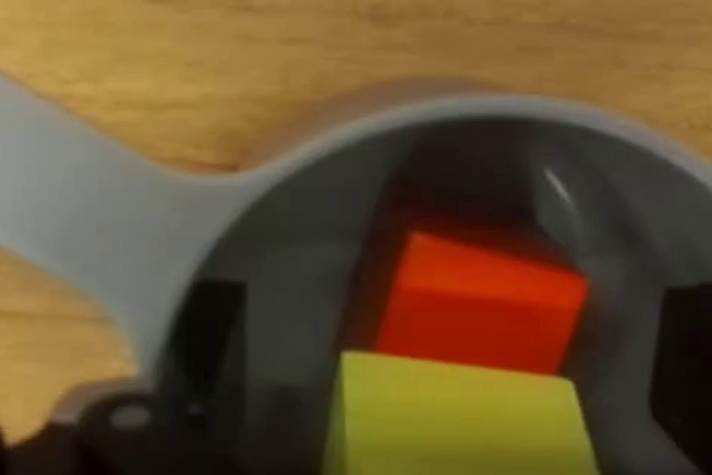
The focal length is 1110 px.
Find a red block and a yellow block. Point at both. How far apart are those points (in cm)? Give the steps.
Red block: at (483, 305), depth ≈ 16.9 cm
Yellow block: at (468, 459), depth ≈ 15.1 cm
Difference in the image plane ≈ 2.0 cm
Depth difference = 16.9 - 15.1 = 1.8 cm
Distance = √(difference in the image plane² + depth difference²) = √(2.0² + 1.8²) = 2.7 cm
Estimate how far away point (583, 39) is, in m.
0.198
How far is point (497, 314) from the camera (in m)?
0.169
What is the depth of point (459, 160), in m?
0.193
